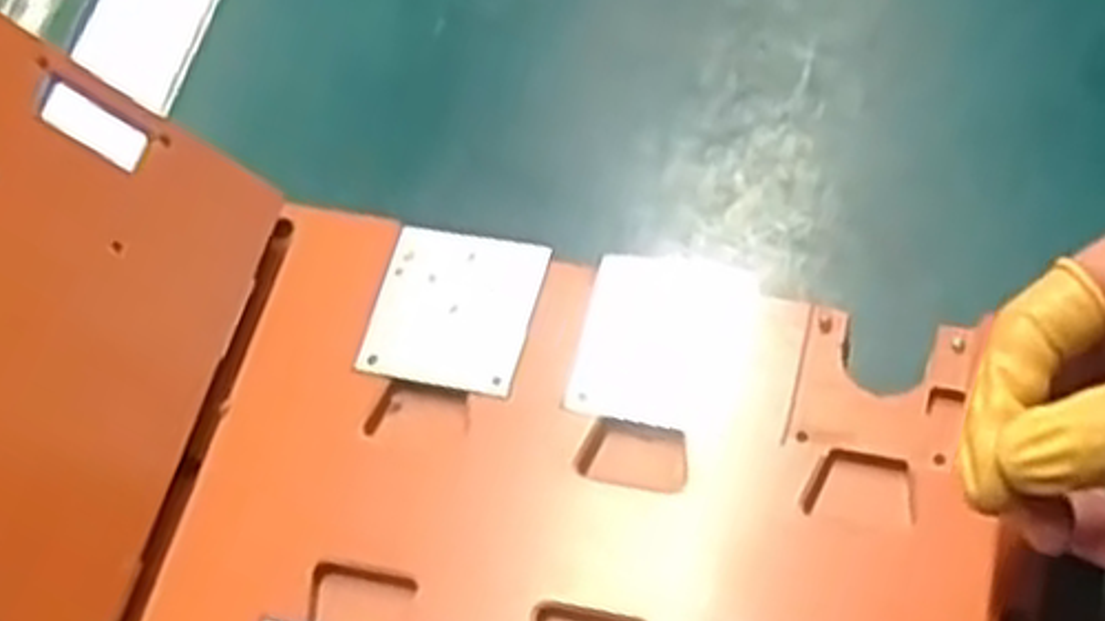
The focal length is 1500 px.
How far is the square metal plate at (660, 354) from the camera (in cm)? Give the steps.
Endpoints: (685, 259), (640, 425)
Real size: about 4.7 cm
Size in the image = sqrt((685 - 640)^2 + (425 - 259)^2) = 172 px
Depth = focal length * real size / size in the image = 1500 * 4.7 / 172 = 41.0 cm
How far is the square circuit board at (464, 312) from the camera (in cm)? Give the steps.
Endpoints: (475, 234), (430, 386)
Real size: about 4.4 cm
Size in the image = sqrt((475 - 430)^2 + (386 - 234)^2) = 159 px
Depth = focal length * real size / size in the image = 1500 * 4.4 / 159 = 41.5 cm
